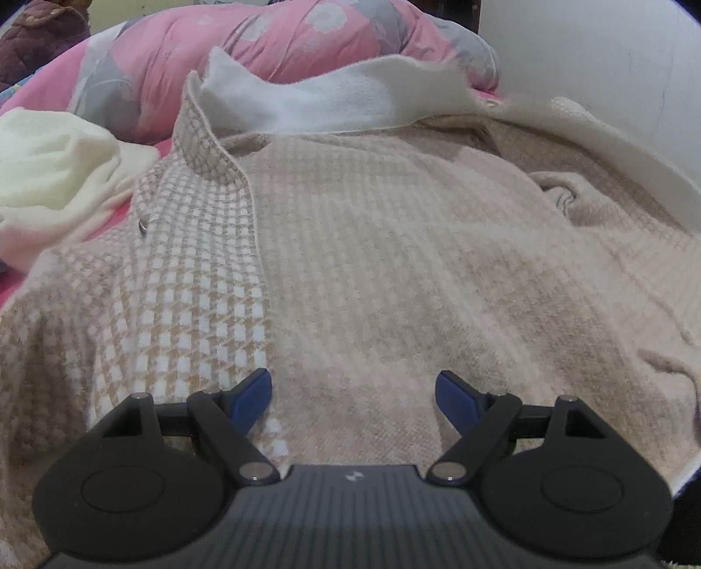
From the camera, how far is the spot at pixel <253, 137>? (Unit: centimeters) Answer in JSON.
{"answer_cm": 35}

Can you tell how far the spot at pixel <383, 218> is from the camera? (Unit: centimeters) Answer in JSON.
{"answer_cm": 27}

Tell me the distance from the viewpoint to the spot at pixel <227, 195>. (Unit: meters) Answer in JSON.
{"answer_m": 0.28}

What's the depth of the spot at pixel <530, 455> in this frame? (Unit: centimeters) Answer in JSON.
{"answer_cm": 6}

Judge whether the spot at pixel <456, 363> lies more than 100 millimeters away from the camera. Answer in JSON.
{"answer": true}

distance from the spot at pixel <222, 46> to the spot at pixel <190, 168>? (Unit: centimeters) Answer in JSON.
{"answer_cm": 36}

